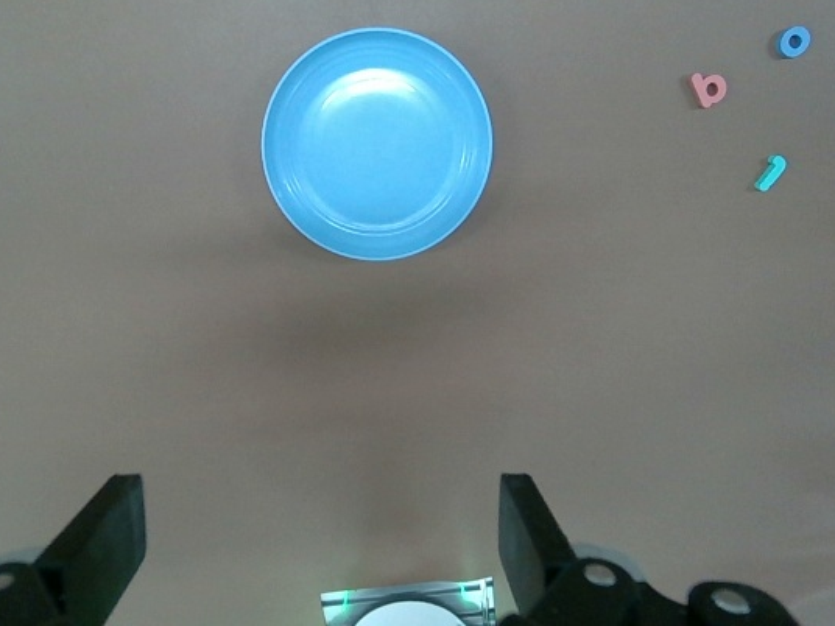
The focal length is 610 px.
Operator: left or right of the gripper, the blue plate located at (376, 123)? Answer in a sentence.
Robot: The lateral correction needed for the blue plate is to the right.
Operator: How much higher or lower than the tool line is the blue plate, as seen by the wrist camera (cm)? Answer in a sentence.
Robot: Seen from the wrist camera, the blue plate sits off the gripper axis vertically, at 14.8 cm up.
